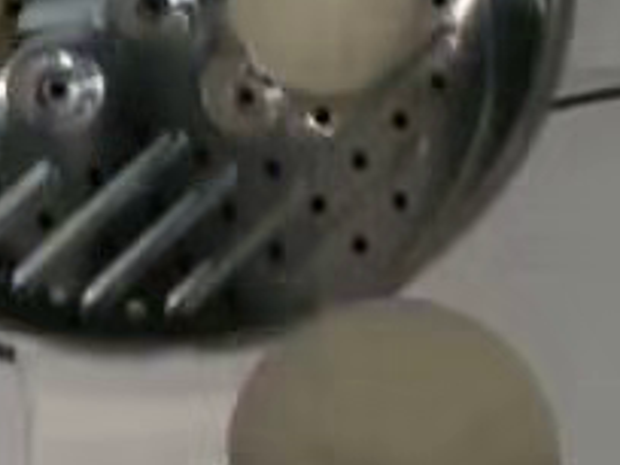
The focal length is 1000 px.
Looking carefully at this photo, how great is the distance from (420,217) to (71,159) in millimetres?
135

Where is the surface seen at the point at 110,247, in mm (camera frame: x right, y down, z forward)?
(-74, 6, 376)

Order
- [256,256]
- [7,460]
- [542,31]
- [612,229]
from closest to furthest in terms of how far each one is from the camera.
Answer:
[542,31], [256,256], [7,460], [612,229]

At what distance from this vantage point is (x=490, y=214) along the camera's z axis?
21.80 inches

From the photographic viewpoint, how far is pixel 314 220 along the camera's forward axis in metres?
0.388

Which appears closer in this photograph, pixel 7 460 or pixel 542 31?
pixel 542 31

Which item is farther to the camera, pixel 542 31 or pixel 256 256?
pixel 256 256

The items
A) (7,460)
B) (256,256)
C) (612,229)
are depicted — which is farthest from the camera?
(612,229)

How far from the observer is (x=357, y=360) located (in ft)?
0.737

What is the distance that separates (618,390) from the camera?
53.9cm

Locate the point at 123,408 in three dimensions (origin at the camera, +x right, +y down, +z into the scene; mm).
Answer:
(-57, 54, 307)

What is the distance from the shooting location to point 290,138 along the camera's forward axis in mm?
394

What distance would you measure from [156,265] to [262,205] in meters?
0.047

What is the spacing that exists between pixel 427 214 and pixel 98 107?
5.24 inches

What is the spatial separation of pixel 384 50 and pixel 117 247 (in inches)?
4.90

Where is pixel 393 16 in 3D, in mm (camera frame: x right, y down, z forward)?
(31, -80, 371)

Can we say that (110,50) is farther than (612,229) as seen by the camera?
No

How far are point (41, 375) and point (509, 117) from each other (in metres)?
0.179

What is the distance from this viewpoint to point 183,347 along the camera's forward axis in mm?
297

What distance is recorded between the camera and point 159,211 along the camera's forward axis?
0.382 metres

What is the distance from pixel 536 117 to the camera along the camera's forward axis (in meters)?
0.331

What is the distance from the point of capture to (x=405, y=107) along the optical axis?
0.402m

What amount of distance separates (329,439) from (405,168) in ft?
0.652
